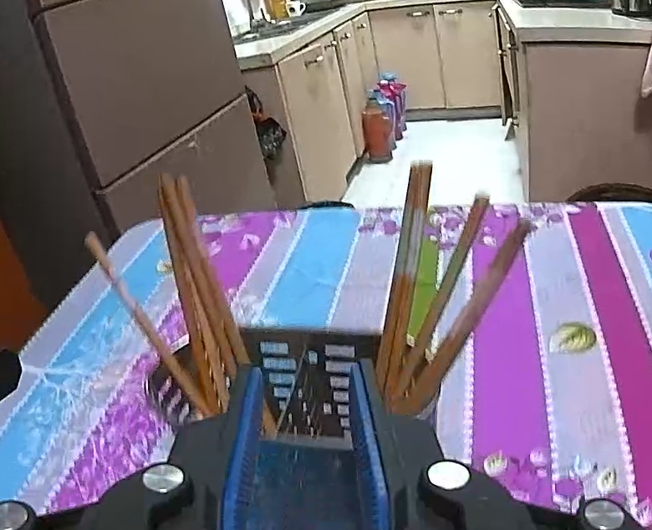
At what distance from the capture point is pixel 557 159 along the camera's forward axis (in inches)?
61.33

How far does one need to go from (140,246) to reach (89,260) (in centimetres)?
36.4

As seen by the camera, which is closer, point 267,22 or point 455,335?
point 455,335

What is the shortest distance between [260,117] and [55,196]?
0.959 metres

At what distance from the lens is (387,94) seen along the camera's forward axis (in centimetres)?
276.9

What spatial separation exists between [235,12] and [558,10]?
1.594m

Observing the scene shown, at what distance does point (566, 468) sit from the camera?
319 mm

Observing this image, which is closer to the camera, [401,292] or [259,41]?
[401,292]

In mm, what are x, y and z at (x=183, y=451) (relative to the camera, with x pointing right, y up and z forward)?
(-27, -36, 90)

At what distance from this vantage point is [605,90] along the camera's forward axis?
136.3cm

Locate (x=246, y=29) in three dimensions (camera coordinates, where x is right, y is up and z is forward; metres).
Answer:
(-0.411, 1.231, 2.466)

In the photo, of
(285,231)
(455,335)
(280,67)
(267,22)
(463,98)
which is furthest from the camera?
(463,98)

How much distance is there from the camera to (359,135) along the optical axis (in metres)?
2.617

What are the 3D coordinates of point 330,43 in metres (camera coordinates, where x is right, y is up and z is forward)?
(0.026, 1.002, 2.182)

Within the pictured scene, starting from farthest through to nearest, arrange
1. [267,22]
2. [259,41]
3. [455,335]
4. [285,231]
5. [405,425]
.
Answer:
[267,22], [259,41], [285,231], [455,335], [405,425]

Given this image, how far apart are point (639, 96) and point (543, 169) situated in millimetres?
421

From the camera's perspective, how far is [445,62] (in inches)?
112.13

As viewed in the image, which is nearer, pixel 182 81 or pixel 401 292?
pixel 401 292

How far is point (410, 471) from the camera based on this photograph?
0.085 metres

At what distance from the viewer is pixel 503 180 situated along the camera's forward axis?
2306 mm

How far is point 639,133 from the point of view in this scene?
1409 millimetres

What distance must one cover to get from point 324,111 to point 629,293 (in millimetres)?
1836

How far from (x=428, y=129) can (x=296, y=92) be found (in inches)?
54.83
